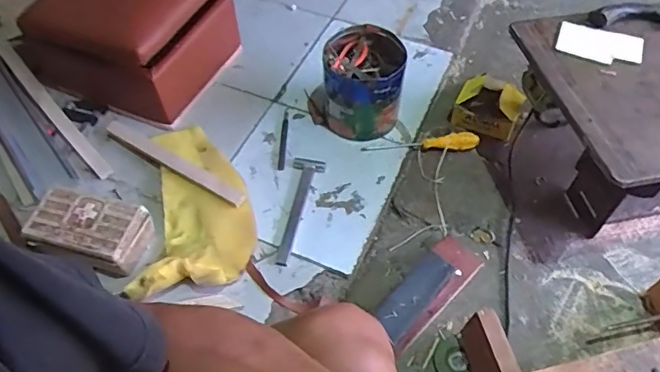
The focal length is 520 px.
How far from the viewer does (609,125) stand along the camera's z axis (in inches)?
27.45

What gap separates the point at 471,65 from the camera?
44.70 inches

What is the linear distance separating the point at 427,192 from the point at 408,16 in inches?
19.83

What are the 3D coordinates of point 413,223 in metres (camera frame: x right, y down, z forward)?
(0.145, 0.064, 0.897)

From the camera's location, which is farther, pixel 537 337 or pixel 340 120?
pixel 340 120

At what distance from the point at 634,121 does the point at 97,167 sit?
857 mm

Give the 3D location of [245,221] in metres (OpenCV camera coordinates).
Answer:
(-0.135, 0.056, 0.827)

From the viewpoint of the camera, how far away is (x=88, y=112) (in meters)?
0.977

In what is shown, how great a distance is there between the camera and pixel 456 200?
3.003ft

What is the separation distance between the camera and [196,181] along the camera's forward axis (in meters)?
0.881

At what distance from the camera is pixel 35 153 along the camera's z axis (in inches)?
35.91

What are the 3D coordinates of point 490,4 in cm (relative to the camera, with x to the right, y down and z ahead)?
(39.5, -44.8, 127.1)

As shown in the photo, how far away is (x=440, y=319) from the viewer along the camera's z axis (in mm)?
776

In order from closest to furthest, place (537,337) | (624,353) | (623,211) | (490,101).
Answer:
(624,353)
(537,337)
(623,211)
(490,101)

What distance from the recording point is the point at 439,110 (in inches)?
41.54

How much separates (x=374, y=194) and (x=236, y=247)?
26.5cm

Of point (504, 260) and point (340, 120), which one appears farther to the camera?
point (340, 120)

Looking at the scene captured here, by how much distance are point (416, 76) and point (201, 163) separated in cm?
47.1

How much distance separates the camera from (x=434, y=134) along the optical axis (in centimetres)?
99.2

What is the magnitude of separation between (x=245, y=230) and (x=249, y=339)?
0.456m

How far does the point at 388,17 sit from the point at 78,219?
2.749ft

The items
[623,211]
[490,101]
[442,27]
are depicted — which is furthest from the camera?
[442,27]

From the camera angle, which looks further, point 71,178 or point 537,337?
point 71,178
